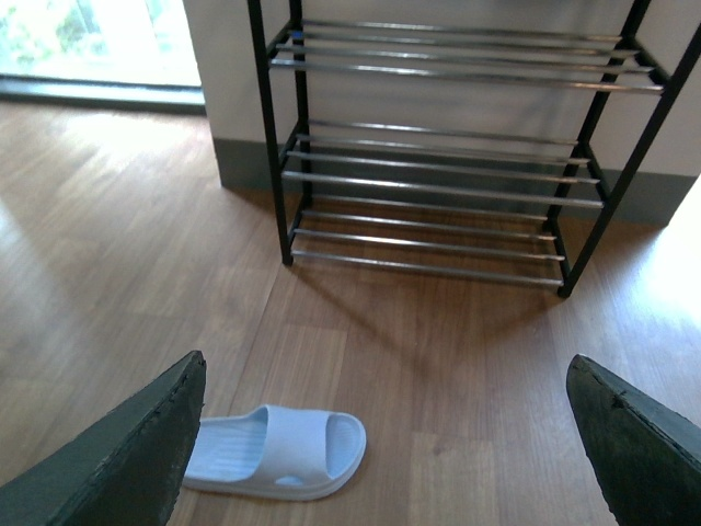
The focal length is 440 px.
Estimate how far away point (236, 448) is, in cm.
55.4
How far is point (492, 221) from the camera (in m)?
0.91
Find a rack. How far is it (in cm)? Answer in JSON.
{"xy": [380, 219], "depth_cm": 89.2}
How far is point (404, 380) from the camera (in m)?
0.64
